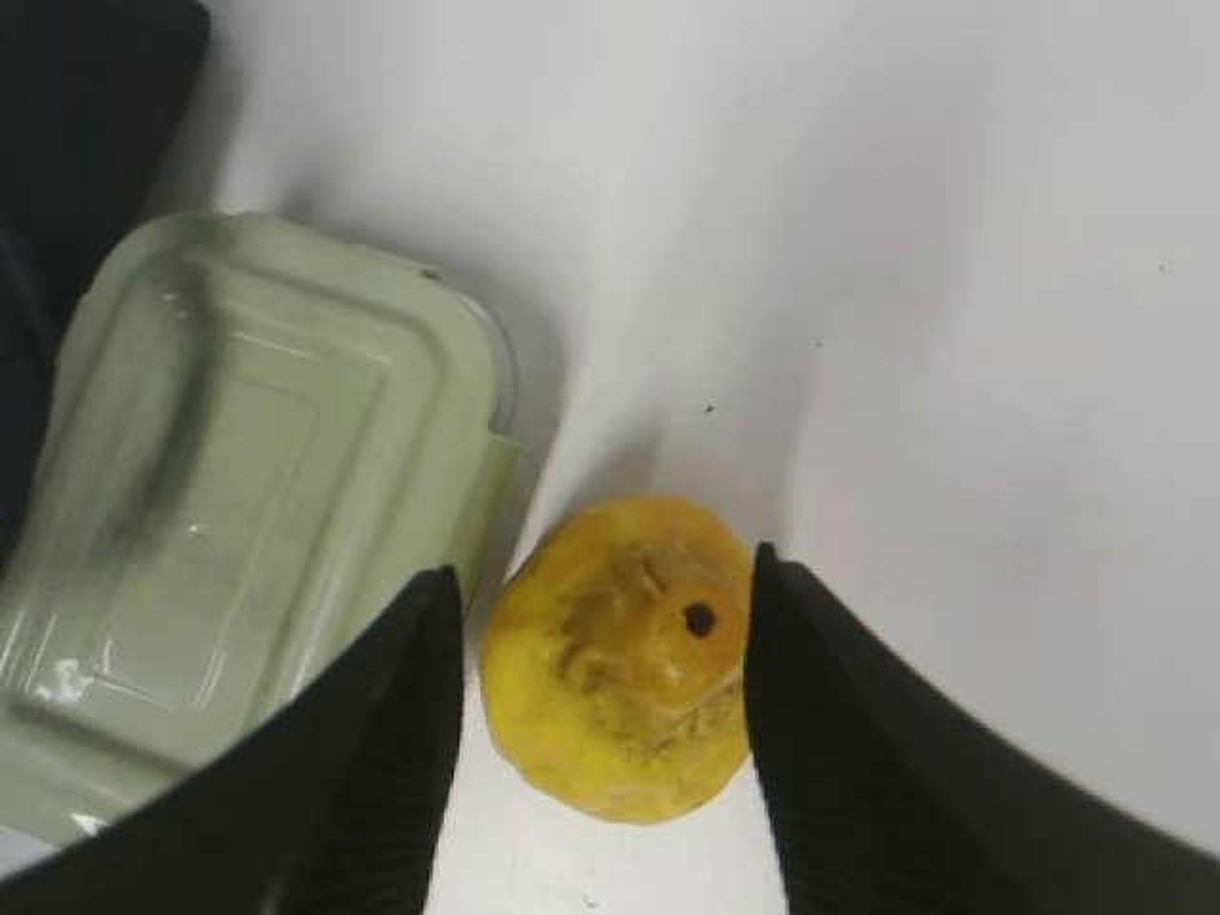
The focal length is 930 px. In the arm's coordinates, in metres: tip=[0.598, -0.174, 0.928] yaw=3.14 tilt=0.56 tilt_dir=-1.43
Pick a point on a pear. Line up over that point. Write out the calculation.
Pear: at (618, 658)
Going straight down, the gripper lands at: (627, 592)
Offset right in the image ≈ -0.001 m
Offset up in the image ≈ -0.013 m
Image right, in the arm's axes = (cos(yaw), sin(yaw)) = (cos(3.14), sin(3.14)) = (-1.000, 0.002)
Image up, in the arm's axes = (-sin(yaw), cos(yaw)) = (-0.002, -1.000)
Move = offset right · image right + offset up · image up = -0.001 · (-1.000, 0.002) + (-0.013) · (-0.002, -1.000) = (0.001, 0.013) m
New position = tip + move = (0.598, -0.174) + (0.001, 0.013) = (0.599, -0.161) m
Length of the move = √(0.001² + 0.013²) = 0.013 m
Lined up before the move (within 0.02 m)? 0.013 < 0.02, so yes
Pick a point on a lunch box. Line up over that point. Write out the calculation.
Lunch box: at (248, 517)
Going straight down, the gripper lands at: (627, 592)
Offset right in the image ≈ -0.084 m
Offset up in the image ≈ 0.016 m
Image right, in the arm's axes = (cos(yaw), sin(yaw)) = (cos(3.14), sin(3.14)) = (-1.000, 0.002)
Image up, in the arm's axes = (-sin(yaw), cos(yaw)) = (-0.002, -1.000)
Move = offset right · image right + offset up · image up = -0.084 · (-1.000, 0.002) + 0.016 · (-0.002, -1.000) = (0.084, -0.016) m
New position = tip + move = (0.598, -0.174) + (0.084, -0.016) = (0.682, -0.190) m
Length of the move = √(0.084² + (-0.016)²) = 0.086 m
Lined up before the move (within 0.02 m)? 0.086 ≥ 0.02, so no
